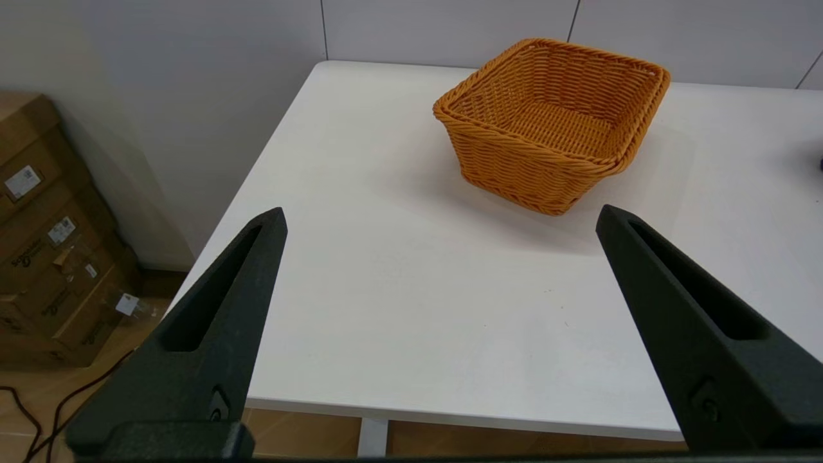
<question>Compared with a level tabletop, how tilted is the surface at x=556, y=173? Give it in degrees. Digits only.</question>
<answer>63</answer>
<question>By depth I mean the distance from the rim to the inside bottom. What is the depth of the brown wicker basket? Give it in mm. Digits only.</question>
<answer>78</answer>
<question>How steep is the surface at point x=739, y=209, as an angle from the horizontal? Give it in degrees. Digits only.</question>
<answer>0</answer>
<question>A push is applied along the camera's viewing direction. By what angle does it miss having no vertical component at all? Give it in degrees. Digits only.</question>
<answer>44</answer>
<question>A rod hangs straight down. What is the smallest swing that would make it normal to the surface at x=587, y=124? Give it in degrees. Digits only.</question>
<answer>3</answer>
